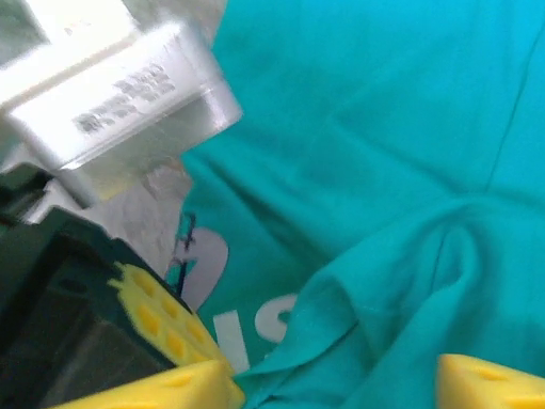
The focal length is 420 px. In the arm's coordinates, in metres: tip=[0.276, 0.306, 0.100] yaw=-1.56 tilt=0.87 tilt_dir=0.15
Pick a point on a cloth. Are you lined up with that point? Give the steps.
Cloth: at (441, 169)
Spot straight below the gripper: (365, 387)
Gap right in the image ≈ 0.039 m
Gap up in the image ≈ 0.097 m
Image right, in the arm's axes = (cos(yaw), sin(yaw)) = (cos(-1.56), sin(-1.56)) = (0.011, -1.000)
Image up, in the arm's axes = (-sin(yaw), cos(yaw)) = (1.000, 0.011)
Move = gap right × image right + gap up × image up = 0.039 × (0.011, -1.000) + 0.097 × (1.000, 0.011) = (0.097, -0.038) m
Goal = tip + move = (0.276, 0.306) + (0.097, -0.038) = (0.373, 0.268) m
Distance to move = √(0.097² + (-0.038)²) = 0.104 m
Lined up (within 0.02 m)? 0.104 ≥ 0.02, so no
